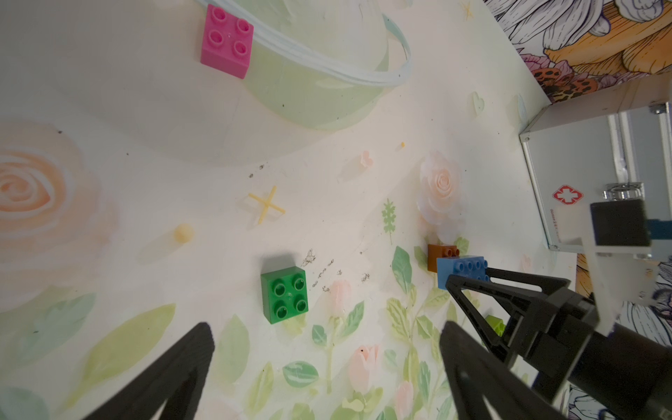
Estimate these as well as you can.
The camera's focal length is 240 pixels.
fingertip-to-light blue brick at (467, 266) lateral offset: 0.154 m to the right
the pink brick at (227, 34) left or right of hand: Left
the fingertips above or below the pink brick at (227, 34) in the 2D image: Below
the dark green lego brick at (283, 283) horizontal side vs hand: Left
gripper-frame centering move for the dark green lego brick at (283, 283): 0.034 m to the left and 0.043 m down
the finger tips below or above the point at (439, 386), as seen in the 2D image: Above
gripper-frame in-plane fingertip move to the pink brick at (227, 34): 0.072 m to the left and 0.113 m up
